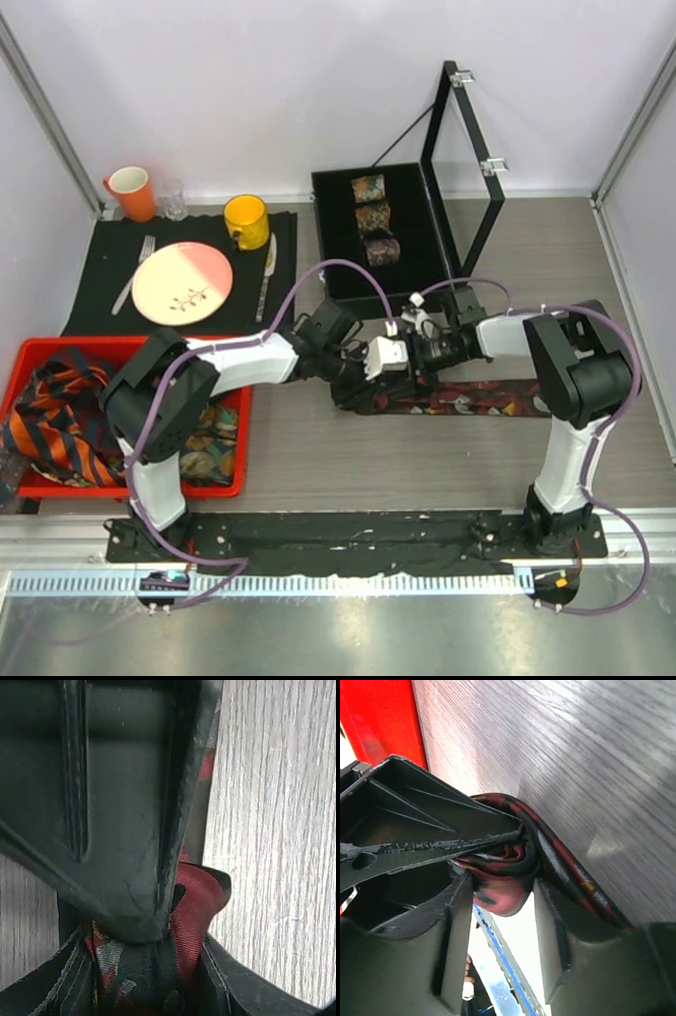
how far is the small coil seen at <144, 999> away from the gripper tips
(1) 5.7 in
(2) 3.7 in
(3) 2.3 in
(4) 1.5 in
(4) 1.5 in
